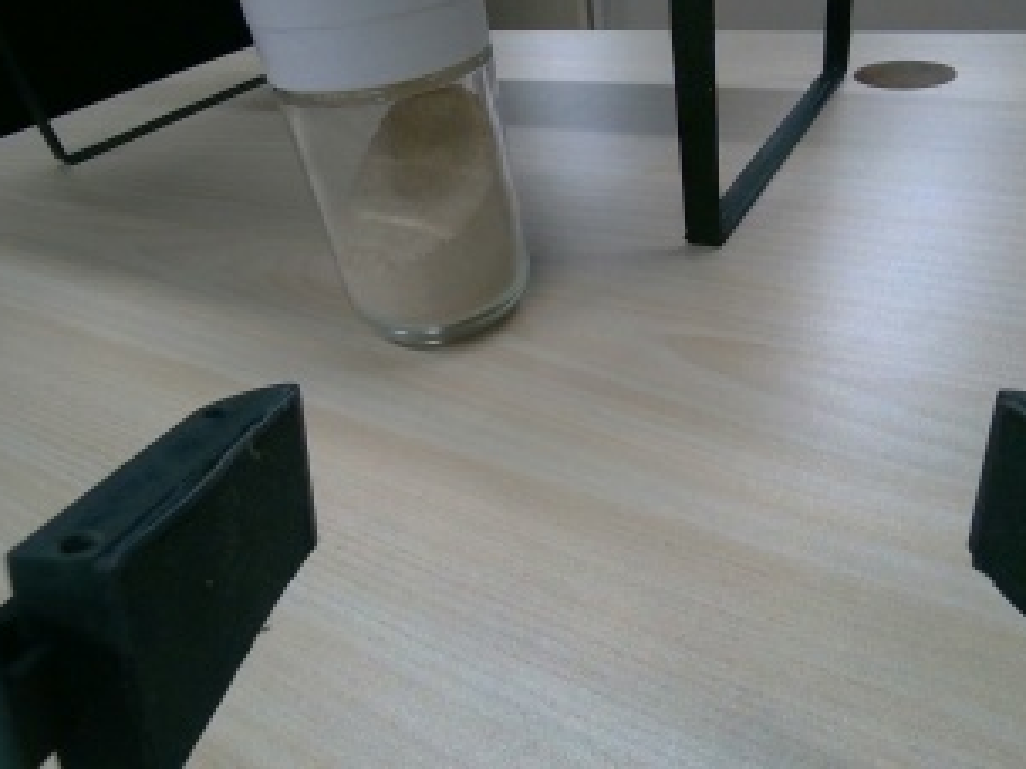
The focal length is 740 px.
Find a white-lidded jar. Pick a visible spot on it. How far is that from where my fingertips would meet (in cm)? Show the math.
Where the fingertips would meet: pixel (627, 407), depth ≈ 11.2 cm
White-lidded jar: pixel (369, 25), depth ≈ 22.0 cm
Forward = object depth − fingertip depth = 22.0 − 11.2 = 10.8 cm
Right of the fingertips ≈ -6.9 cm
Down from the fingertips ≈ -10.9 cm
Distance = √(forward² + right² + down²) = √(10.8² + (-6.9)² + (-10.9)²) = 16.8 cm
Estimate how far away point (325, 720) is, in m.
0.170
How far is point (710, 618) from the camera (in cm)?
18.1
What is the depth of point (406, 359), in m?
0.284
